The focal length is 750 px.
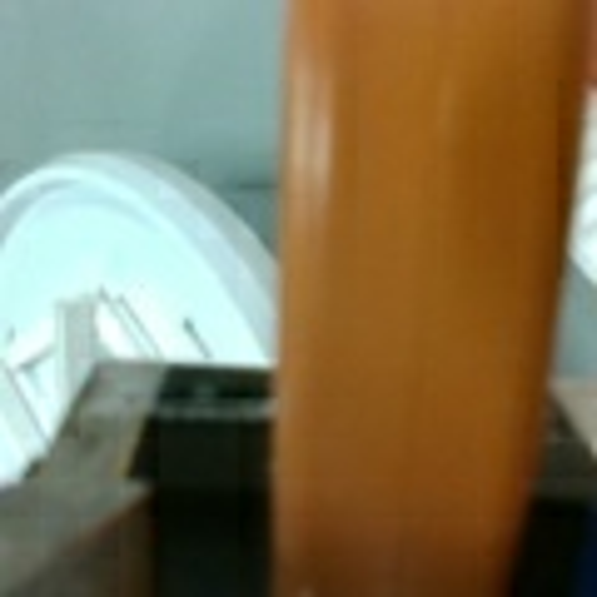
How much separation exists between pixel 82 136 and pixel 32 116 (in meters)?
0.040

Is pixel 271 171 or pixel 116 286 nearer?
pixel 116 286

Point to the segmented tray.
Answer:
[161, 261]

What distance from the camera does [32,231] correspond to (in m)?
0.299

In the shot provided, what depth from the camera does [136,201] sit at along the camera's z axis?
22.4 centimetres

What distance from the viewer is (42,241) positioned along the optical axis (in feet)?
0.968

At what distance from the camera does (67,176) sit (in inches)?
10.05

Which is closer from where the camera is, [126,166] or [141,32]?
[126,166]

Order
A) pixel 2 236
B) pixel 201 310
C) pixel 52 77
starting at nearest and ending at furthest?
1. pixel 201 310
2. pixel 2 236
3. pixel 52 77

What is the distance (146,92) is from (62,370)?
154 mm

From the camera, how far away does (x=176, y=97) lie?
1.096 feet

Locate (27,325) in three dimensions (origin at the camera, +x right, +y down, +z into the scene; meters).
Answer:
(-0.122, 0.001, 0.313)

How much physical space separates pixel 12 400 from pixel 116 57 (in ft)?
0.531

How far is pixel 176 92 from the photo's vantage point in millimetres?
333

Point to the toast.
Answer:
[415,300]

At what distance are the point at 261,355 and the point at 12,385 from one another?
0.165m

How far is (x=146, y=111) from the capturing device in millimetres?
346

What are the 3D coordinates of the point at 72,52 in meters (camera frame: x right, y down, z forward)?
(-0.120, -0.130, 0.367)

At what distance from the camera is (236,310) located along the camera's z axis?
7.69 inches
